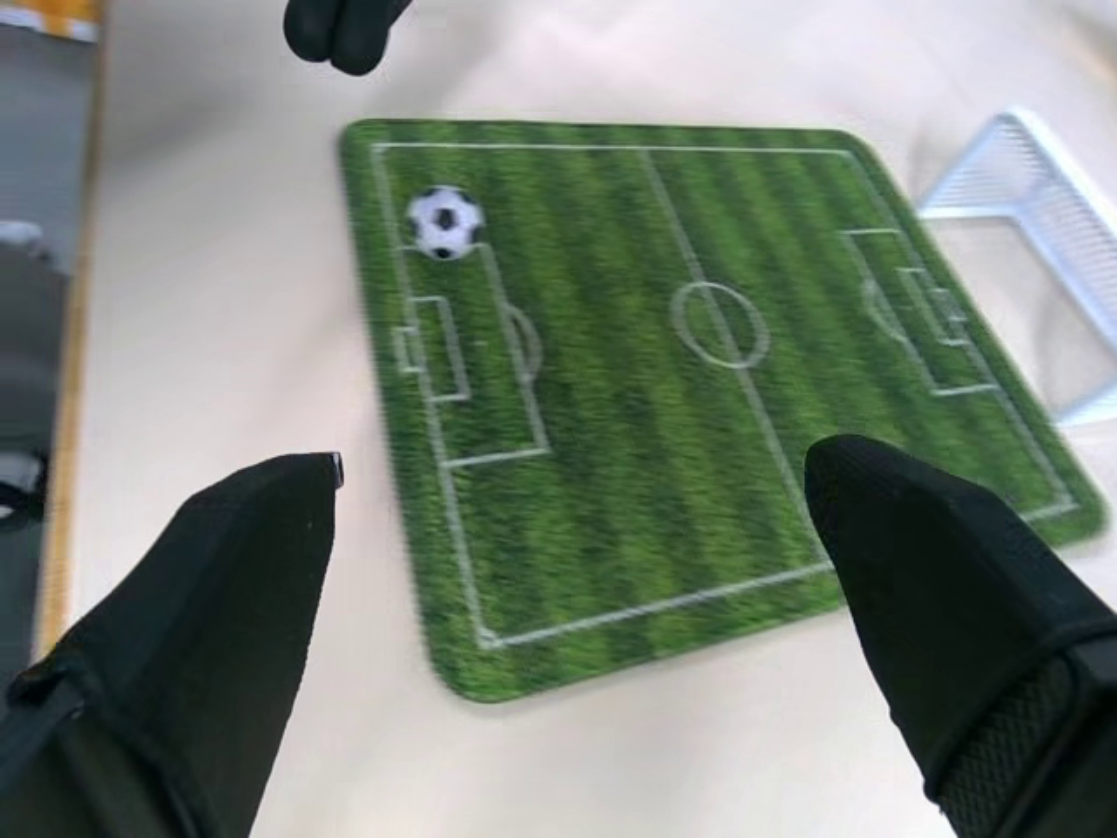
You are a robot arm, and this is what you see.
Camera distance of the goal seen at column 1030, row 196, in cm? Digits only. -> 30.9
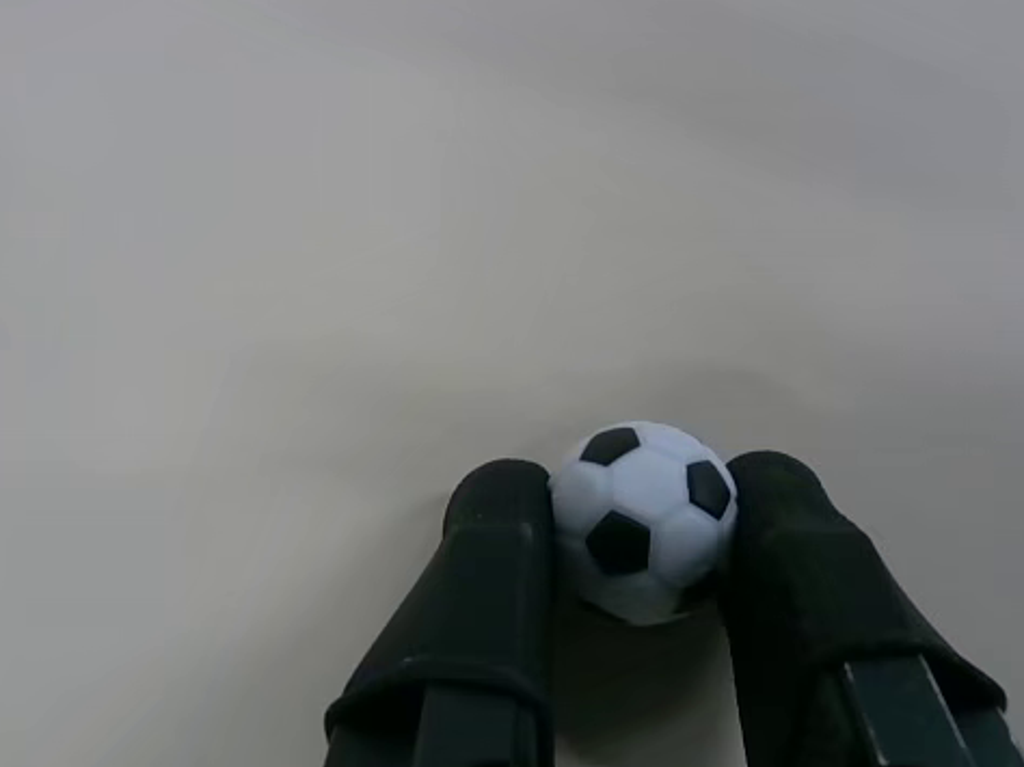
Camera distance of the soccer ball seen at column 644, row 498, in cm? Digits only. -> 8.3
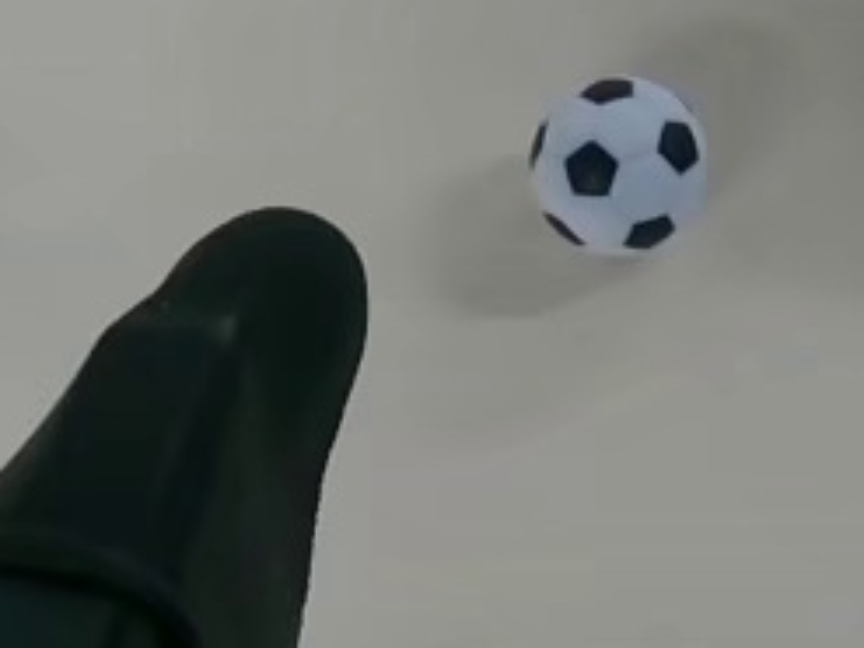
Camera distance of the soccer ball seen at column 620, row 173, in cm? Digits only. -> 18.4
